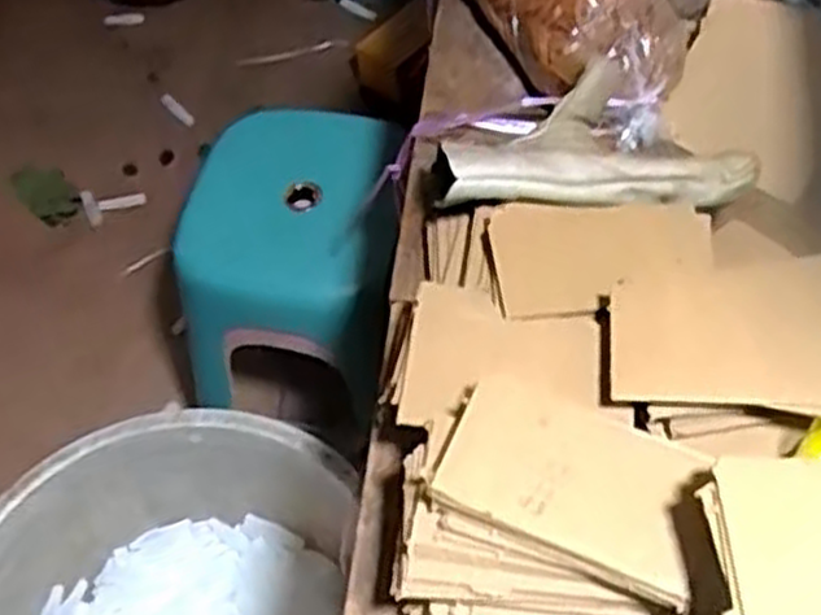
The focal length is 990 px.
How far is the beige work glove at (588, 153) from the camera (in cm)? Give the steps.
Edge pixels: (441, 155), (755, 157)
Real span ≈ 22.9 cm
Apparent span = sqrt((755 - 441)^2 + (157 - 155)^2) = 314 px
Distance = focal length * real span / apparent span = 990 * 22.9 / 314 = 72.2 cm
